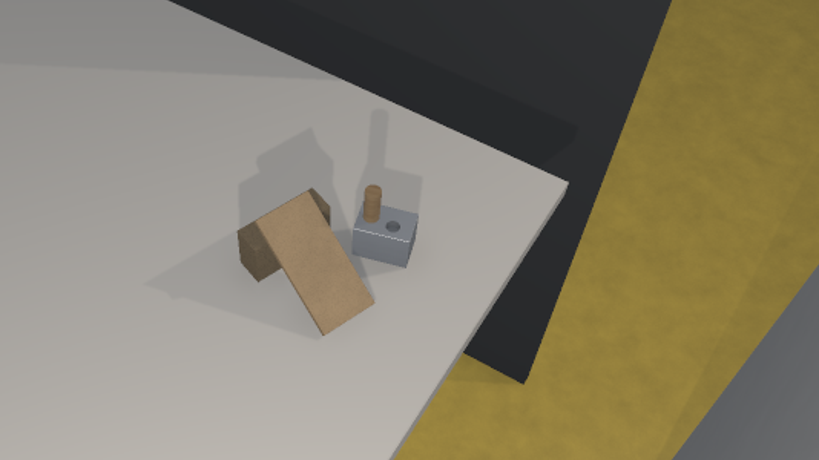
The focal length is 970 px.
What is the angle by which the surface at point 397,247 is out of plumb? 1°
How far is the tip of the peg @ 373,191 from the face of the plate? 4.8 cm
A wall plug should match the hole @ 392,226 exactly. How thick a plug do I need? 1.7 cm
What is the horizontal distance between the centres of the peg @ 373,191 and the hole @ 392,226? 3.0 cm
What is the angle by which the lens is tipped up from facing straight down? 38°
